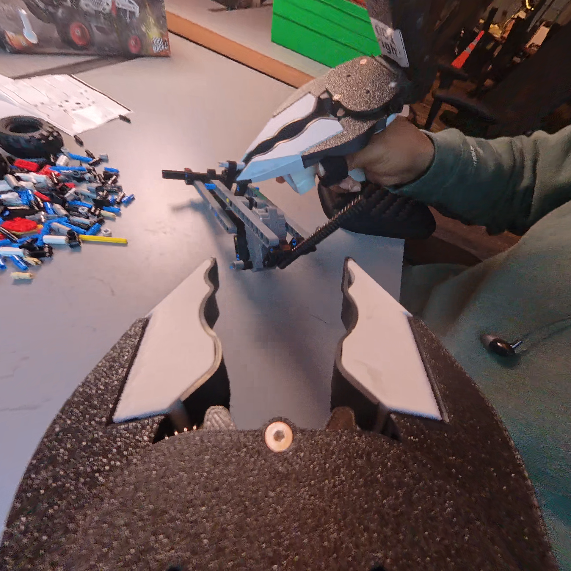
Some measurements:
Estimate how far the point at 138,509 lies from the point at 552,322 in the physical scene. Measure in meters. around 0.25 meters
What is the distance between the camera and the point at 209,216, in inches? around 11 inches
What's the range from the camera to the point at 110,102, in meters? around 0.36 meters
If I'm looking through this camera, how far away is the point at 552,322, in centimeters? around 17 centimeters
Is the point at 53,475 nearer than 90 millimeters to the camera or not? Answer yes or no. yes
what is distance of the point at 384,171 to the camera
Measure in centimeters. around 26 centimeters
